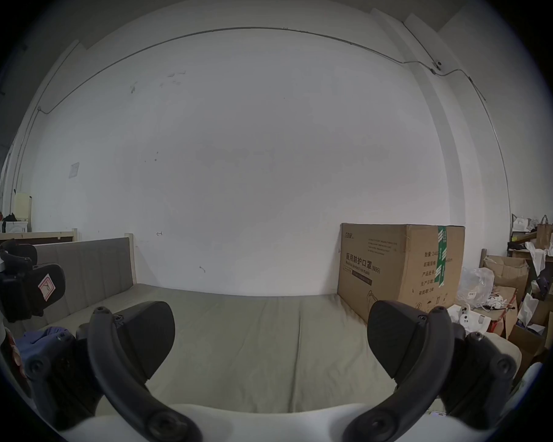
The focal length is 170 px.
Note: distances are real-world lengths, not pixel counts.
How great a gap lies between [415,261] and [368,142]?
3.209 feet

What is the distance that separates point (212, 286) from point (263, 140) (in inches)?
40.96

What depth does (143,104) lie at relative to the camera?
100.7 centimetres

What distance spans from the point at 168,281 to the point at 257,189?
35.17 inches

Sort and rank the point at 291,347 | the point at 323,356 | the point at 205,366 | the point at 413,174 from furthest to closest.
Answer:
1. the point at 413,174
2. the point at 291,347
3. the point at 323,356
4. the point at 205,366

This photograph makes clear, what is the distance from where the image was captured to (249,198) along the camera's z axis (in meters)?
1.077

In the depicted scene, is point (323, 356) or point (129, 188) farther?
point (129, 188)

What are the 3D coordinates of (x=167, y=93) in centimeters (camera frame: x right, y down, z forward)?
(-93.2, -111.8, 102.9)

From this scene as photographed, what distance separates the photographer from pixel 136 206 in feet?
3.301

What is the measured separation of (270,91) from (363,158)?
86.9 centimetres

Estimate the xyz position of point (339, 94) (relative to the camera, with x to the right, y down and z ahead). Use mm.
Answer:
(525, -1039, 1119)

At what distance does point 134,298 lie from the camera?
0.745m

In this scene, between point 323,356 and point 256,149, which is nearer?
point 323,356

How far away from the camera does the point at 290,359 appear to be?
47.4 centimetres

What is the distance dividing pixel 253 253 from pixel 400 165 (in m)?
1.329

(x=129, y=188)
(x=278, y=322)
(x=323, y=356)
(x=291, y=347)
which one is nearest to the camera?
(x=323, y=356)

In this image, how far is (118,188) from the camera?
0.989 m

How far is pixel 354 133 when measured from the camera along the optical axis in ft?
3.680

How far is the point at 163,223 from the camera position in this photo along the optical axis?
1025 mm

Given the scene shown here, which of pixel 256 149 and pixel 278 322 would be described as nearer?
pixel 278 322

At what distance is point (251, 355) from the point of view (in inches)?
19.32

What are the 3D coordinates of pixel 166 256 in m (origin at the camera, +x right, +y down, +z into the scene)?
(-0.761, 0.248, 1.022)

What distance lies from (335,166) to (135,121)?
5.582 ft
